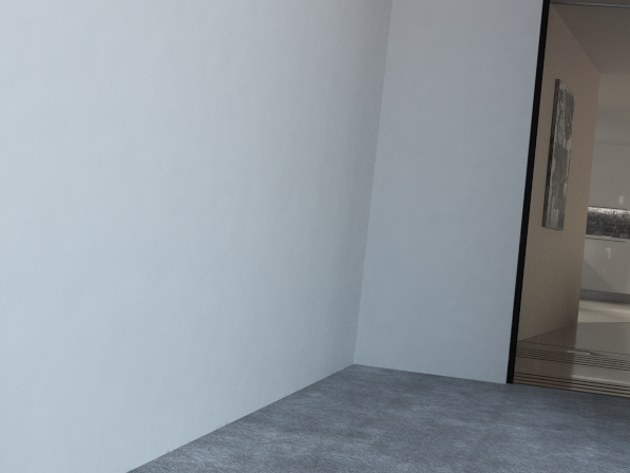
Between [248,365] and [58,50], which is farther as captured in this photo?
[248,365]

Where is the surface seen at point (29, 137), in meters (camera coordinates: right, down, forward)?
(-0.55, -0.19, 1.85)

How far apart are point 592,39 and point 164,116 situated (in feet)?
19.9

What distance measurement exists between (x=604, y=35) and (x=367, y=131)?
12.5ft

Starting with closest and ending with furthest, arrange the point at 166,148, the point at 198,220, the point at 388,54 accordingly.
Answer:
the point at 166,148 < the point at 198,220 < the point at 388,54

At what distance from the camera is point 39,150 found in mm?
1891

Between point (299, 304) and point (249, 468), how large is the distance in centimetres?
119

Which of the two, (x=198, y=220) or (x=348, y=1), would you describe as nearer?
(x=198, y=220)

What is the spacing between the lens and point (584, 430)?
138 inches

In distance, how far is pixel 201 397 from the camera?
284 cm

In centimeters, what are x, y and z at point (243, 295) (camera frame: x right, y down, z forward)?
(-23, 19, 308)

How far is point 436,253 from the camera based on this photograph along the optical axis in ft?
15.1

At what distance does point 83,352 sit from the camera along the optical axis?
215 centimetres

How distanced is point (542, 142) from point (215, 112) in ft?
15.2

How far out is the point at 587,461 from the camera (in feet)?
9.72

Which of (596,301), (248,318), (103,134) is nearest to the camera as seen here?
(103,134)

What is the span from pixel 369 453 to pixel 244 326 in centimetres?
61

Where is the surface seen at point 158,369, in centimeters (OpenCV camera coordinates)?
(-41, 35, 254)

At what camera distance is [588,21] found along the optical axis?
7.04 meters

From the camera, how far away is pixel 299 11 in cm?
330

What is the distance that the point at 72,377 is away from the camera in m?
2.12

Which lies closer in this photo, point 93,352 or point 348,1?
point 93,352

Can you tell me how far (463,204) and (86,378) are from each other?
2746mm
